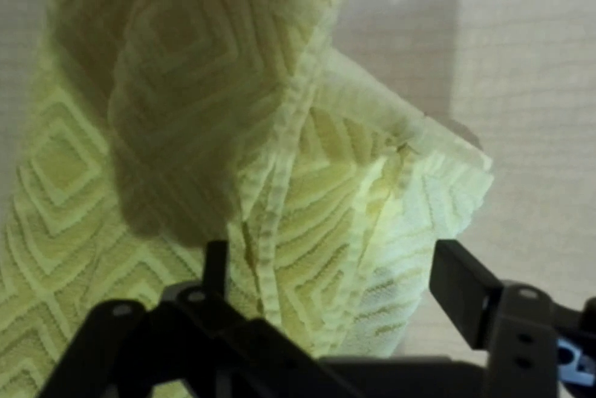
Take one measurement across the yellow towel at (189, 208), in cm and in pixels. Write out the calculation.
Real size ≈ 20.2 cm
Endpoints: (11, 208), (475, 208)
Size in pixels = 475 - 11 = 464 px
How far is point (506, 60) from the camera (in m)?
0.208
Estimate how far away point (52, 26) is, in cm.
17.6
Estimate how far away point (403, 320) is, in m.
0.208
